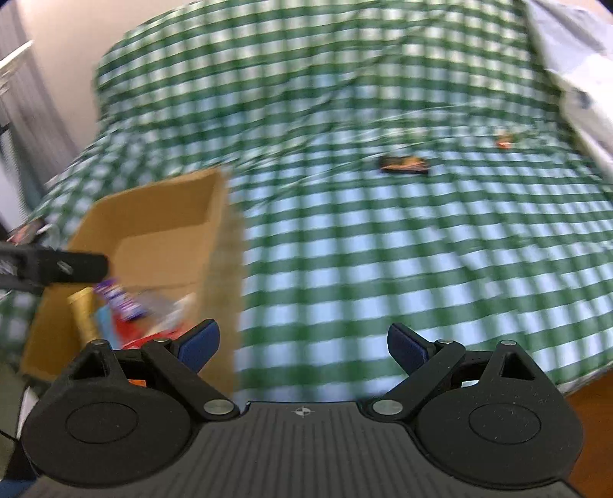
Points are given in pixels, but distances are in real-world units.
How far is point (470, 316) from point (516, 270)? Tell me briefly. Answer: From point (470, 316) to point (516, 270) it is 120 millimetres.
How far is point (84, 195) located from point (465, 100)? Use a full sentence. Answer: Measured point to point, point (84, 195) and point (465, 100) are 930 millimetres apart.
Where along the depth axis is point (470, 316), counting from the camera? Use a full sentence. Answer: The estimated depth of point (470, 316) from the camera is 321 millimetres.
